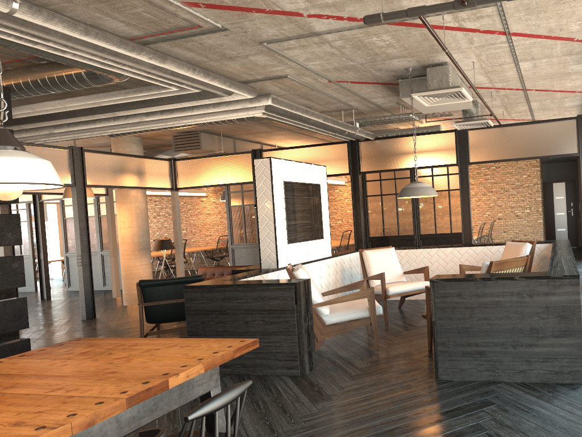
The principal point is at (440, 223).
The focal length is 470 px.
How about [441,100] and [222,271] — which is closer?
[441,100]

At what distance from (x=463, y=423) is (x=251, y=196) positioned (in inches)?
336

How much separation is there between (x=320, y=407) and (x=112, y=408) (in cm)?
200

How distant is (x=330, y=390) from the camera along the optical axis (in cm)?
376

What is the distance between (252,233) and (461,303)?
7.74 metres

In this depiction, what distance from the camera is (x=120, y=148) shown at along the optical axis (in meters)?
8.61

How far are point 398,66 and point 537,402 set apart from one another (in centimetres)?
404

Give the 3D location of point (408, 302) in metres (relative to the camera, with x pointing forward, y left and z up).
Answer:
(7.27, 0.49, -1.22)

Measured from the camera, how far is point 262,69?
5364mm

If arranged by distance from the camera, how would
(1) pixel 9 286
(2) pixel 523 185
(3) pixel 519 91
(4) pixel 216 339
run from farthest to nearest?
(2) pixel 523 185 → (3) pixel 519 91 → (1) pixel 9 286 → (4) pixel 216 339

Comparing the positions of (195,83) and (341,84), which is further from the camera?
(341,84)

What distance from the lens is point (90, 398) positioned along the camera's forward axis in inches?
65.1

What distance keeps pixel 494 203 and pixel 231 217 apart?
6443mm

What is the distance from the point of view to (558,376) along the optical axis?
11.8 feet

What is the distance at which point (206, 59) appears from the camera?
16.2ft

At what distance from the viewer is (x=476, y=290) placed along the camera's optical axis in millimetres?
3725

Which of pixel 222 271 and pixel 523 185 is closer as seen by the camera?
pixel 222 271

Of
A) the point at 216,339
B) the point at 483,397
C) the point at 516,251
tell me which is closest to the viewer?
the point at 216,339

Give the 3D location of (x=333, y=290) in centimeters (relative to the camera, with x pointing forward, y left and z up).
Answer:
(531, 120, -75)

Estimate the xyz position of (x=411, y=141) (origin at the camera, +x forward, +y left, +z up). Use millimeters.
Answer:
(8185, 510, 1406)

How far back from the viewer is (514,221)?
1254 centimetres

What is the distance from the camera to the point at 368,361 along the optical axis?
4.45m

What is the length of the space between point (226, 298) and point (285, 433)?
1701 mm
